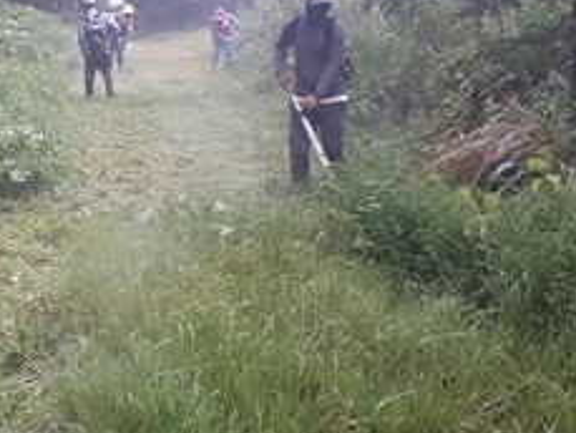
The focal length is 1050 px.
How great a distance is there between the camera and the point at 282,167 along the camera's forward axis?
9129 mm

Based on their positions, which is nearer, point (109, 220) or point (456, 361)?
point (456, 361)

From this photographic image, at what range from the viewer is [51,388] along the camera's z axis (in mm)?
3956

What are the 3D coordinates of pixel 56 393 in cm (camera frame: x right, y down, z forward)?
(-85, 66, 383)

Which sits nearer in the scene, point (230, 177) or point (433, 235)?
point (433, 235)

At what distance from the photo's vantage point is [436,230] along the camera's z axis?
16.7ft

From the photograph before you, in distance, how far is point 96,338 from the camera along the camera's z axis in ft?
14.4

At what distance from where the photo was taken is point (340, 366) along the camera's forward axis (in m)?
3.91

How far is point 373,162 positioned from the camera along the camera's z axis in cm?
706

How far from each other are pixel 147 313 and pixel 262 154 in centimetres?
553

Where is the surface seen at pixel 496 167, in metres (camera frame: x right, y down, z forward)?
(1.26, -0.30, 6.75)

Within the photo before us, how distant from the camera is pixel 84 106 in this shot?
42.4 feet

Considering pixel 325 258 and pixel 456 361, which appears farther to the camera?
pixel 325 258

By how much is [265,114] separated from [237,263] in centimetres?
770

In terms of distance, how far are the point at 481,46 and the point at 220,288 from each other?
566 cm

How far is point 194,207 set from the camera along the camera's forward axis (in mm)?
6886

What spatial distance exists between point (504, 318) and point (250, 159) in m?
5.41

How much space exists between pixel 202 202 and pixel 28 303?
6.58 feet

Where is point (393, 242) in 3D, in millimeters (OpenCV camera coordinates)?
(500, 127, 5246)

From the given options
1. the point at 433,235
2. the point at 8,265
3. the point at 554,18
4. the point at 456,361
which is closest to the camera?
the point at 456,361

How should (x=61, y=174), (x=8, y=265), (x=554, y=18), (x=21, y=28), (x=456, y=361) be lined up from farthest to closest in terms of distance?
(x=21, y=28)
(x=554, y=18)
(x=61, y=174)
(x=8, y=265)
(x=456, y=361)

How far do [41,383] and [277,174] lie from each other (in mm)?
4808

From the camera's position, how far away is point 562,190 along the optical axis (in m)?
5.23
